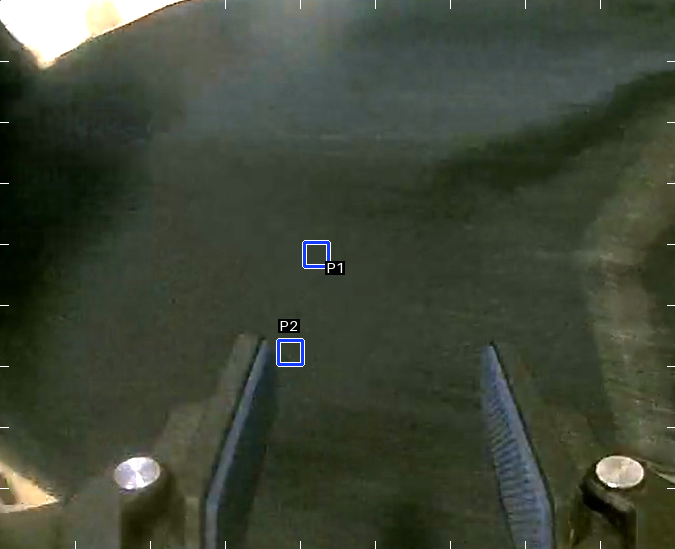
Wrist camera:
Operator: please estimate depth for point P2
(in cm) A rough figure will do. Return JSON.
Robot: {"result_cm": 21}
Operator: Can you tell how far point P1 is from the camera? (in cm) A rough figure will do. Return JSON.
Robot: {"result_cm": 22}
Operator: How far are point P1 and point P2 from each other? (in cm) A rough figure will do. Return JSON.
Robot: {"result_cm": 4}
